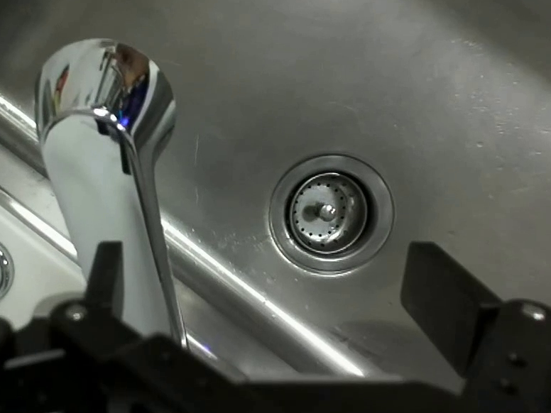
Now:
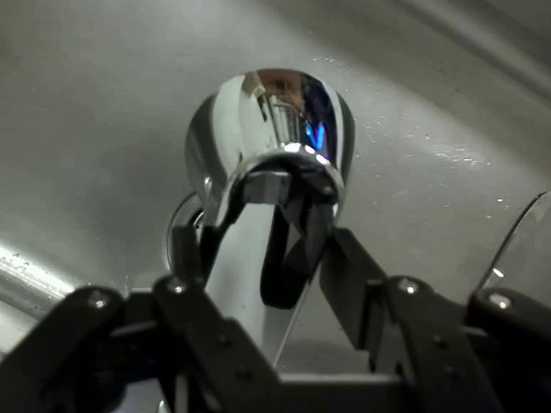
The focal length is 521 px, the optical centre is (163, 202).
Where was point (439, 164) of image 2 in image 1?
out of view
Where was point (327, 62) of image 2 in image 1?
[466, 45]
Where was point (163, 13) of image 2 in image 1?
out of view
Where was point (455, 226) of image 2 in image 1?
out of view
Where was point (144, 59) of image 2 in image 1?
[276, 25]
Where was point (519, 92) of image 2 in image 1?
out of view
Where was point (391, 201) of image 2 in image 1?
[508, 196]
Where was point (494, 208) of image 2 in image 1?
out of view
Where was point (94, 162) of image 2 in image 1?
[213, 118]
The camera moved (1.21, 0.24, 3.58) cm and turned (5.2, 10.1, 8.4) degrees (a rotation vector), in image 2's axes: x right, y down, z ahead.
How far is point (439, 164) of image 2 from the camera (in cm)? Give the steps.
In image 1: out of view, so can't triangulate
Estimated depth ≈ 48.6 cm
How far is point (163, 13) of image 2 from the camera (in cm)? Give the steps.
In image 1: out of view, so can't triangulate
Estimated depth ≈ 46.5 cm
